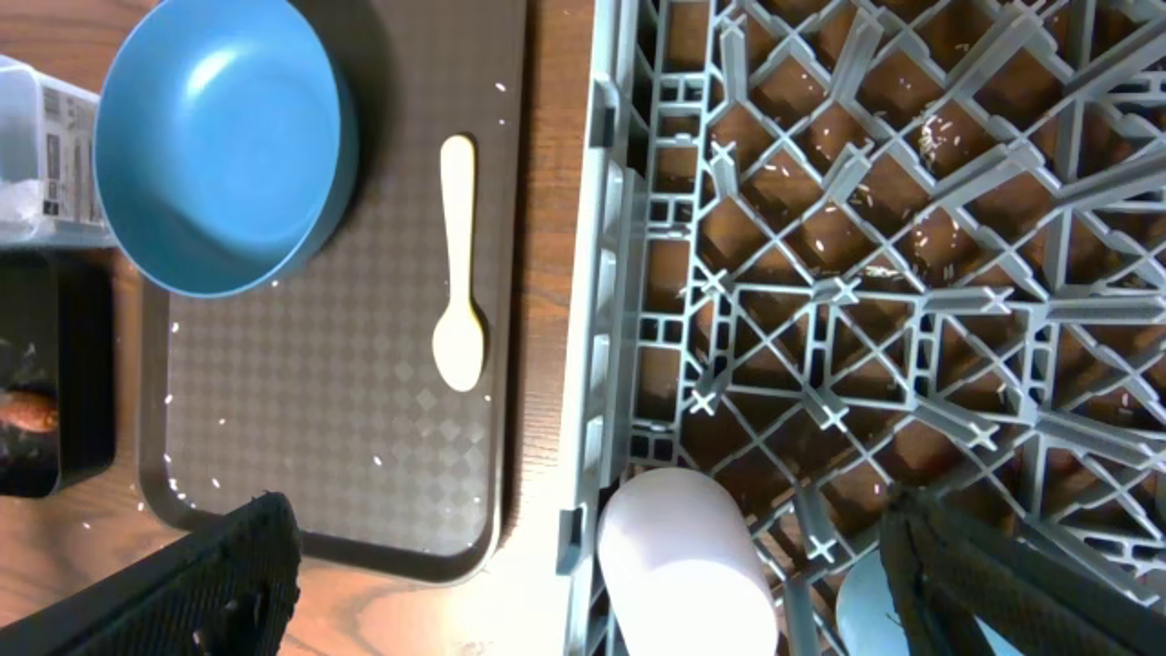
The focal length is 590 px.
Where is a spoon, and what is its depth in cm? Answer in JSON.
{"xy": [460, 339], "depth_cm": 37.4}
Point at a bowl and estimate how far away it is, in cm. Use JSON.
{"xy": [225, 135], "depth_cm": 42.7}
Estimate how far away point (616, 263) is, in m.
0.289
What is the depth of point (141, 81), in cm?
40.4
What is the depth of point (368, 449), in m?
0.401
